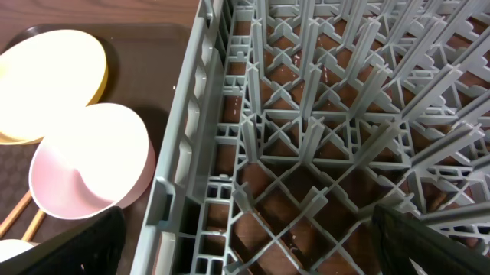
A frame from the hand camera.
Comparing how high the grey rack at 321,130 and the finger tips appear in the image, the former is higher.
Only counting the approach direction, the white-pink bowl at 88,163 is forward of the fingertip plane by 0.169 metres.
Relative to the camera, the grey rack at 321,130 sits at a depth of 0.188 metres.
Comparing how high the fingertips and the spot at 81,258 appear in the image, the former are higher.
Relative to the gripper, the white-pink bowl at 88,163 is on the left.
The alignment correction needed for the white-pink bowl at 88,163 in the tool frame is 0.176 metres left and 0.074 metres down.
